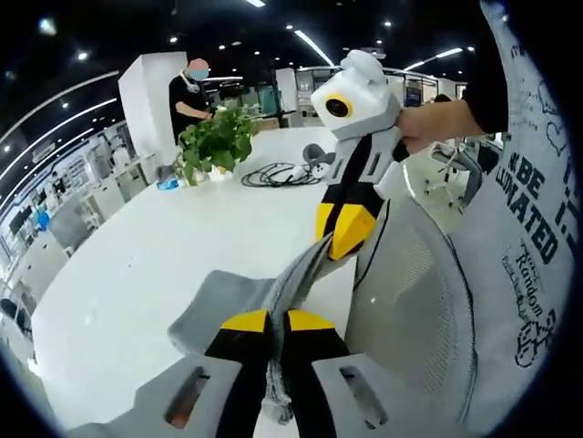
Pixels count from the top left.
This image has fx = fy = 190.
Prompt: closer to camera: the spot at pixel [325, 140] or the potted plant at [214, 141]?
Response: the potted plant at [214, 141]

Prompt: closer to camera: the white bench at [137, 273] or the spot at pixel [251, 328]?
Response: the spot at pixel [251, 328]

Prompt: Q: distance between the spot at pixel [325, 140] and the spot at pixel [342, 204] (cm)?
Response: roughly 115 cm

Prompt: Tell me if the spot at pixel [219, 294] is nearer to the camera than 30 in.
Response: yes

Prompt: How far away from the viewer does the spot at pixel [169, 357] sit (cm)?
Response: About 23 cm.

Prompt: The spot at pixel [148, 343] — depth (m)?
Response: Close to 0.25 m.

